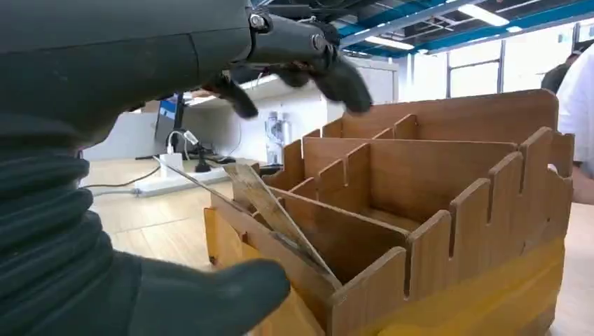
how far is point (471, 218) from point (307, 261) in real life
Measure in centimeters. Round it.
roughly 7 cm
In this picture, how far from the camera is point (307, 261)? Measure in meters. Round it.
0.12 m or so.
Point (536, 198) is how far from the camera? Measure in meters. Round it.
0.15 m or so.
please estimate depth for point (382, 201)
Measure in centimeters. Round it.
Maybe 22 cm.
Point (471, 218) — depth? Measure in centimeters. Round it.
Its depth is about 12 cm.
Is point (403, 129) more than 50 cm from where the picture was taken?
no
